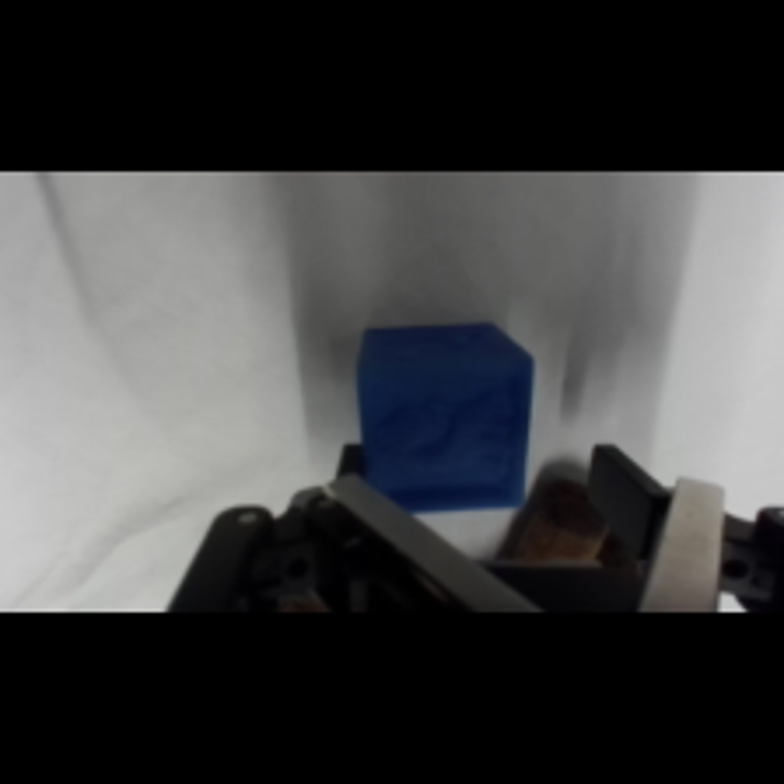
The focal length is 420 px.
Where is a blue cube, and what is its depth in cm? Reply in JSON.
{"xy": [446, 411], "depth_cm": 13.9}
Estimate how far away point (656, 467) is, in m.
0.198
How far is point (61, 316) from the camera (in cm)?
17.2
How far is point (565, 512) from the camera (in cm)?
18.4
